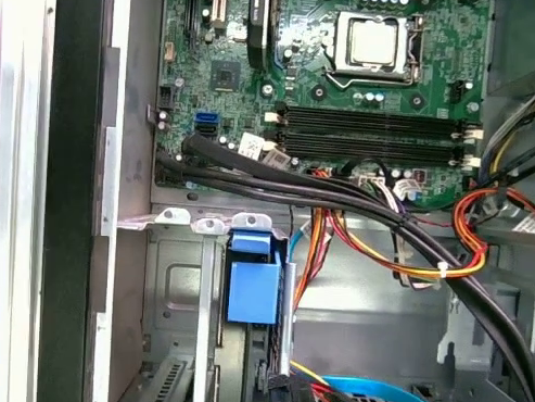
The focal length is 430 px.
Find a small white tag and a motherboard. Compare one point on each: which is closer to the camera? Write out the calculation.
Small white tag: pixel (250, 148), depth ≈ 25.8 cm
Motherboard: pixel (340, 65), depth ≈ 32.2 cm
Comparison: 25.8 < 32.2
Closer: small white tag
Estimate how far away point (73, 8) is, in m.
0.166
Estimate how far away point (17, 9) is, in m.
0.338
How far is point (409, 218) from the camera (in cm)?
26.8
